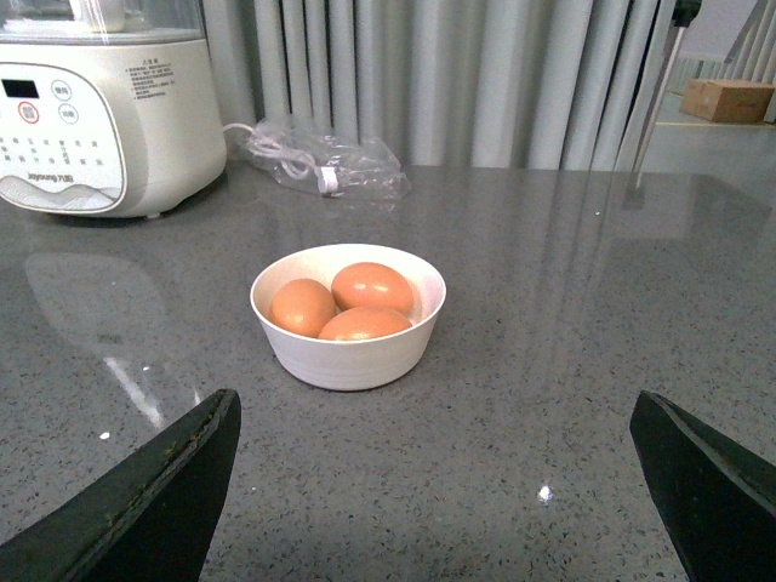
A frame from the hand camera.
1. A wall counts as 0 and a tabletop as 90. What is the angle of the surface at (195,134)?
Around 0 degrees
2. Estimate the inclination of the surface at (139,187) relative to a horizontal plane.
Around 74 degrees
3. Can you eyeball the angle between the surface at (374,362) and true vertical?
Around 16 degrees
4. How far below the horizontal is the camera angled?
Around 30 degrees
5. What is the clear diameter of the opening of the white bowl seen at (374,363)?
Around 112 mm
